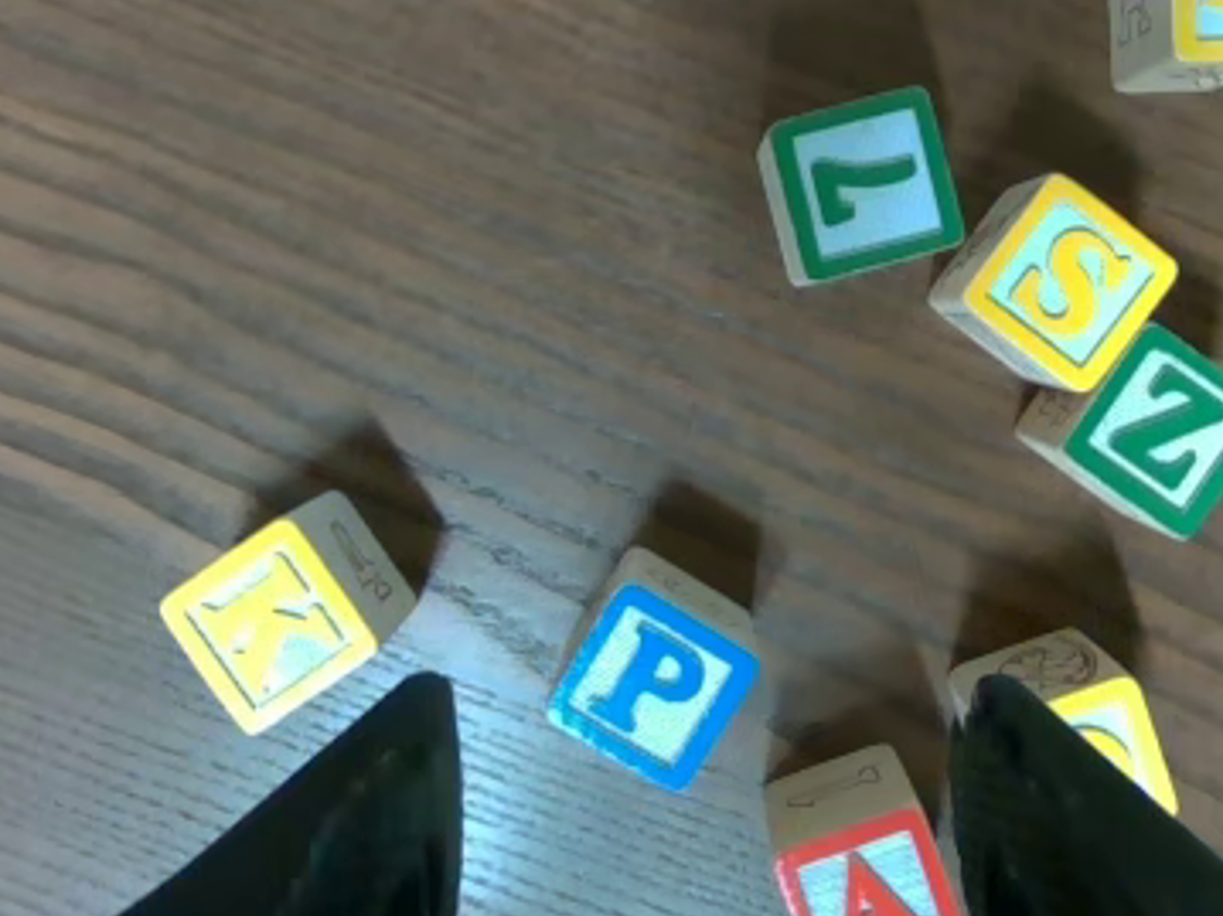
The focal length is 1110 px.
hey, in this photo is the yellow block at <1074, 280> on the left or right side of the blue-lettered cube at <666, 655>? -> Right
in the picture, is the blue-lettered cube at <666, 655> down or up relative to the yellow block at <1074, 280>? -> Down
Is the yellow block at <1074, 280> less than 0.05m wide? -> Yes
